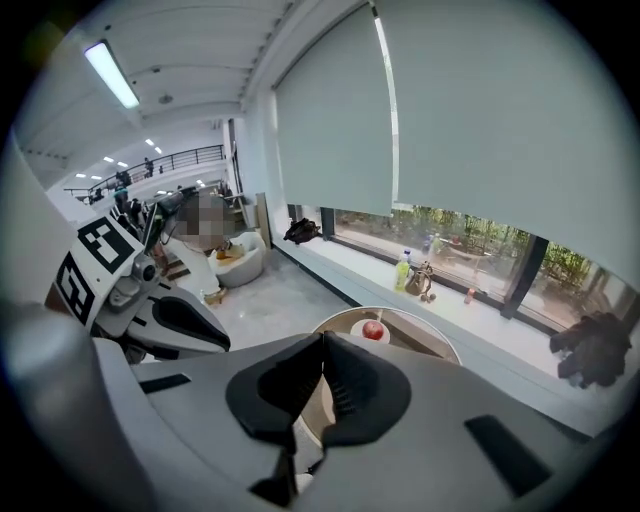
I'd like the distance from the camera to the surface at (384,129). 31.9 in
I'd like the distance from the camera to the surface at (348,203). 52.1 in
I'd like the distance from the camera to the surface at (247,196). 137.7 in
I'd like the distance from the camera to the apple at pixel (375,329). 21.0 in
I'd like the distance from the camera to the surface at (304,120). 53.5 in
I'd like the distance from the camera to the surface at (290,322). 52.4 in
